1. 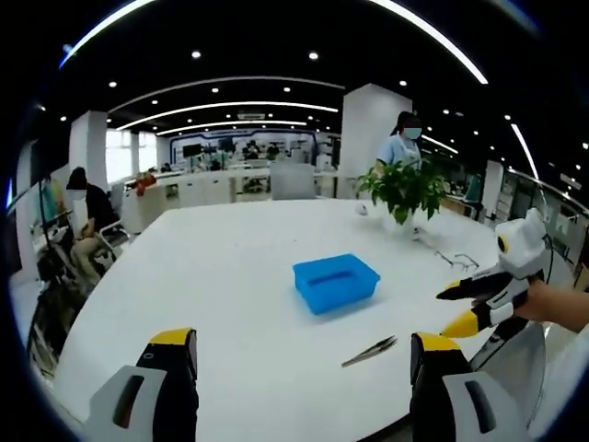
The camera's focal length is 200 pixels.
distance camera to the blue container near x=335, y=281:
0.47 m
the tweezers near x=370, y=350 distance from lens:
0.29 m
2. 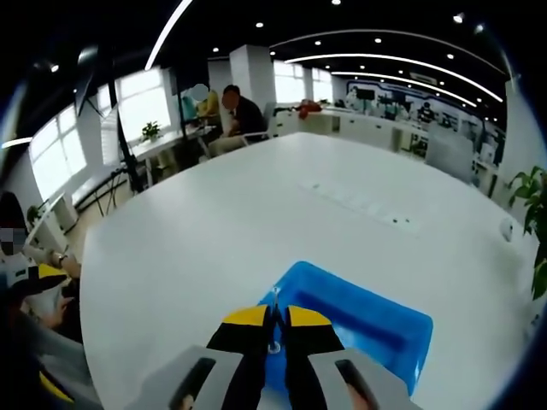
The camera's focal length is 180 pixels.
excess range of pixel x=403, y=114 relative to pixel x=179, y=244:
3.03 m
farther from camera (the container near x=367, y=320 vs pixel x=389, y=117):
Pixel x=389, y=117
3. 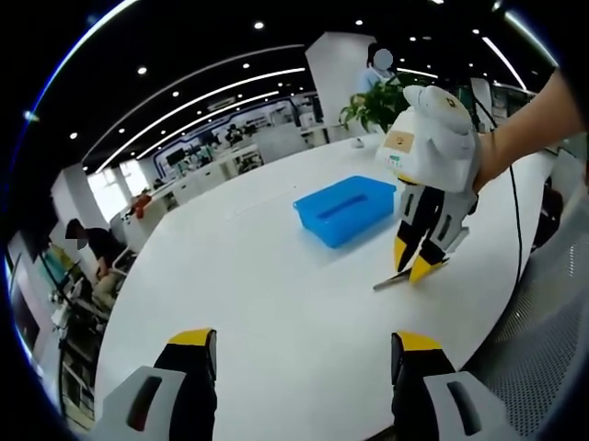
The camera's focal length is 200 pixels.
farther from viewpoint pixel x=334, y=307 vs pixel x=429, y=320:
Pixel x=334, y=307
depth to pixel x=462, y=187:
0.10 m
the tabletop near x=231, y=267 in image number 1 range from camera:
0.50 m
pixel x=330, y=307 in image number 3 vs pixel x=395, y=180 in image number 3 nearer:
Pixel x=330, y=307 in image number 3
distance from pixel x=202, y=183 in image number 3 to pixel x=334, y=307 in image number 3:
2.68 m
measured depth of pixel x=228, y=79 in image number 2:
3.45 m
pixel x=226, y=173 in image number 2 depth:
0.54 m
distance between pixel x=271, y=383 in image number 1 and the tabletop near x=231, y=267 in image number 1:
0.34 m
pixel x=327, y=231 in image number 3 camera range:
0.30 m
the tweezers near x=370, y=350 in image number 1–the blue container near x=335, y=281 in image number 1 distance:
0.21 m
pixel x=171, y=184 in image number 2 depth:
0.53 m
